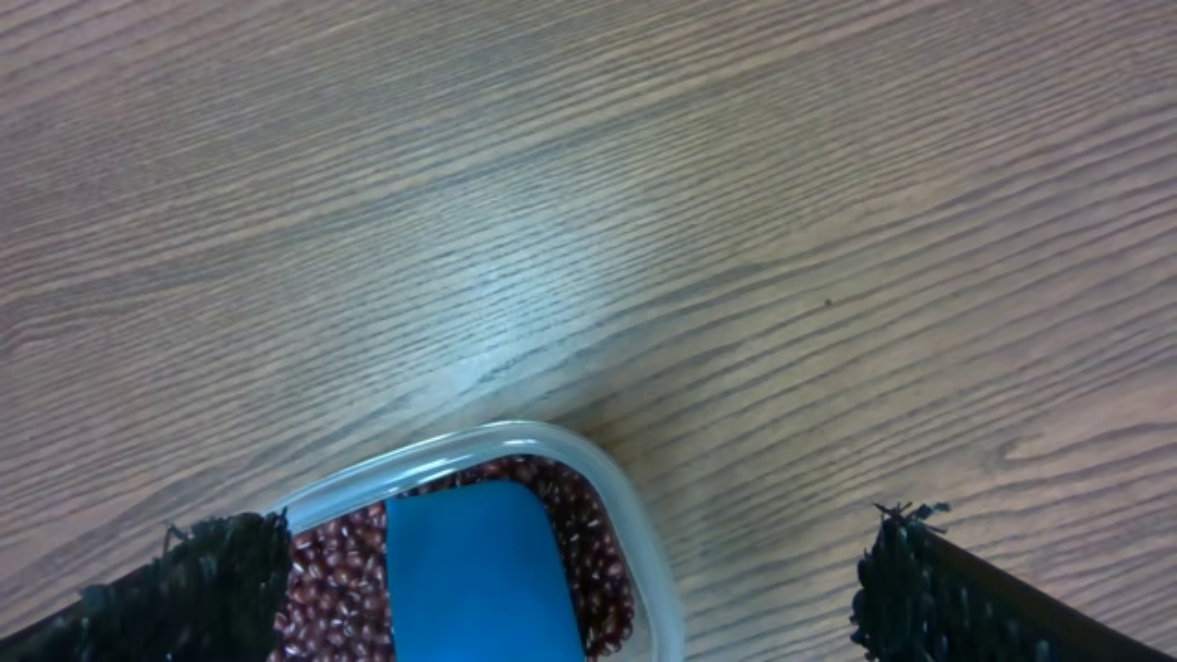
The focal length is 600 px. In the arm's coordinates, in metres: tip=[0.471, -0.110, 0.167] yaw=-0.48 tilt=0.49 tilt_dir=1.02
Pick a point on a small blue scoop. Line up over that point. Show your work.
Small blue scoop: at (475, 570)
Going straight down, the gripper lands at: (571, 451)
Error right in the picture ≈ -0.027 m
Error up in the picture ≈ -0.030 m
Picture right, in the arm's axes = (cos(yaw), sin(yaw)) = (cos(-0.48), sin(-0.48)) = (0.887, -0.462)
Picture up, in the arm's axes = (-sin(yaw), cos(yaw)) = (0.462, 0.887)
Move = error right × picture right + error up × picture up = -0.027 × (0.887, -0.462) + (-0.030) × (0.462, 0.887) = (-0.038, -0.014) m
New position = tip + move = (0.471, -0.110) + (-0.038, -0.014) = (0.433, -0.124) m
Distance to move = √((-0.038)² + (-0.014)²) = 0.040 m
Lined up before the move (within 0.02 m)? 0.040 ≥ 0.02, so no
